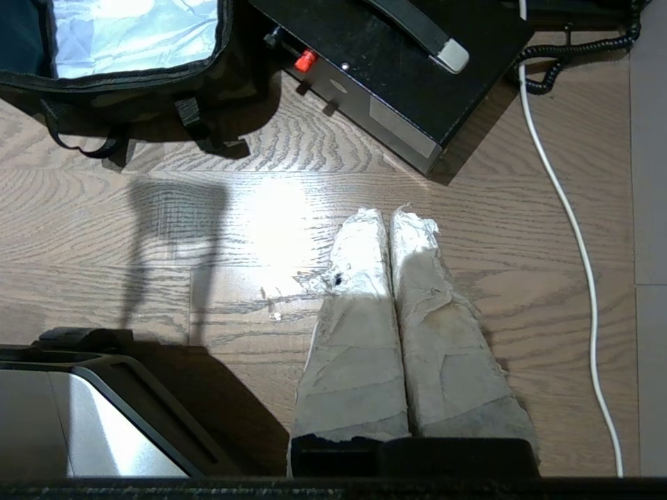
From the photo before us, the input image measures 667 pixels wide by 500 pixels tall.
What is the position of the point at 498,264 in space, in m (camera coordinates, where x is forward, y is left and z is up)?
(0.597, -0.222, -0.019)

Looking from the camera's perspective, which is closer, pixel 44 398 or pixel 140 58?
pixel 44 398

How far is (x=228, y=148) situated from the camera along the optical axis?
2.065 feet

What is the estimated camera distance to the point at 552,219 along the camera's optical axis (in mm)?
598

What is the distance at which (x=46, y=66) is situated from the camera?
623mm

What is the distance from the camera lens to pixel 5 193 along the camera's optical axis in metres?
0.642

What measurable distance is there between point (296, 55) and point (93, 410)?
42.1cm

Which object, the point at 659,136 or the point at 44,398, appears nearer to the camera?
the point at 44,398

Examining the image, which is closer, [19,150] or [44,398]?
[44,398]

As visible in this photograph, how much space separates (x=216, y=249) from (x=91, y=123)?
22.6cm

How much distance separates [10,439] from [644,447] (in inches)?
27.72

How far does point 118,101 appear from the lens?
0.511 meters

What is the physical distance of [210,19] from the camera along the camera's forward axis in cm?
62.5

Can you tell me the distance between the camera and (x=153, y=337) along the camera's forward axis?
0.617m

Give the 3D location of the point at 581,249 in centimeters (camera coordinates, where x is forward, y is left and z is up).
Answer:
(59.1, -33.3, 0.1)

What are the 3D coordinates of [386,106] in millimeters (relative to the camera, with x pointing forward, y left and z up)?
(485, -58, 155)

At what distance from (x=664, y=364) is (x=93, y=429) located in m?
0.620

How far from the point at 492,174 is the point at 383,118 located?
0.615ft

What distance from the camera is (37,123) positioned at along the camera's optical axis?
64.7 centimetres

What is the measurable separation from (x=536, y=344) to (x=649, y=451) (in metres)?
0.194

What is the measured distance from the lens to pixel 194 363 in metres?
0.612
